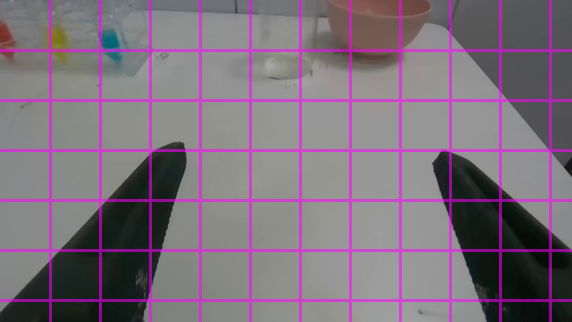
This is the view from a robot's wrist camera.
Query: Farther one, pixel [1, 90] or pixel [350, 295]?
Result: pixel [1, 90]
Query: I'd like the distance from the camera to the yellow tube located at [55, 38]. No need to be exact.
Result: 43 centimeters
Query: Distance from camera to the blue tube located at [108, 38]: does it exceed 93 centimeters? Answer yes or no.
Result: no
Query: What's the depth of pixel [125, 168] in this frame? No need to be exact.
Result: 31 centimeters
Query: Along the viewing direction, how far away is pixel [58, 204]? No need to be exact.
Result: 28 centimeters
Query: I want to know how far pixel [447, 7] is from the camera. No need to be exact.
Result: 62 centimeters
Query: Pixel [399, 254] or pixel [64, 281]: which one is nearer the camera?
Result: pixel [64, 281]
